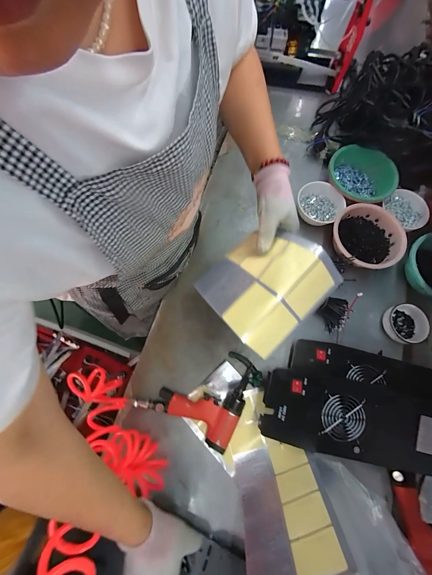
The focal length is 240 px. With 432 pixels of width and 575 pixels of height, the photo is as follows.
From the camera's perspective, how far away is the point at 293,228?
1.143 ft

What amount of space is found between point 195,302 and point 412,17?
5.447ft

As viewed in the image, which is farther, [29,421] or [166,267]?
[166,267]

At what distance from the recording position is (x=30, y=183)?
148mm

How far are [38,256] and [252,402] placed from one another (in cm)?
51.4

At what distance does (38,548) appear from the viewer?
47.2 centimetres

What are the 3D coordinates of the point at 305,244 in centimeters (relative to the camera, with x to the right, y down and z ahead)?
(12.2, -5.9, 32.1)

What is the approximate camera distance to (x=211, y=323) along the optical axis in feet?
1.957

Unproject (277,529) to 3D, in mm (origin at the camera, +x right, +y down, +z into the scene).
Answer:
(100, 394, 384)

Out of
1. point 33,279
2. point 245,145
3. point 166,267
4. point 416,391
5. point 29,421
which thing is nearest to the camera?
point 33,279

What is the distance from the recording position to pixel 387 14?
42.81 inches

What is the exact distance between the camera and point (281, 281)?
0.314 meters

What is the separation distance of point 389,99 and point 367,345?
0.657m

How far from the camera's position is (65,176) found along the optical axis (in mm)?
161

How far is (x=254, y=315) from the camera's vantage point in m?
0.313

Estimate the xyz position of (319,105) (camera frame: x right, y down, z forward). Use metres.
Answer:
(0.361, -0.634, 0.825)

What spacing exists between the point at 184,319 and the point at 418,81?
0.920m

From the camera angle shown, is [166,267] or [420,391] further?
[420,391]

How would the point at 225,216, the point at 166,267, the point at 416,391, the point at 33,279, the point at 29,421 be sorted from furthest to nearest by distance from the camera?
the point at 225,216 > the point at 416,391 > the point at 166,267 > the point at 29,421 > the point at 33,279

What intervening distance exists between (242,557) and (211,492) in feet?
0.370

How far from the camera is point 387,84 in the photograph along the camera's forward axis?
644 mm

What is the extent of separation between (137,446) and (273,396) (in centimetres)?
28.0

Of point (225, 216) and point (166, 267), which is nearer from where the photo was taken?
point (166, 267)
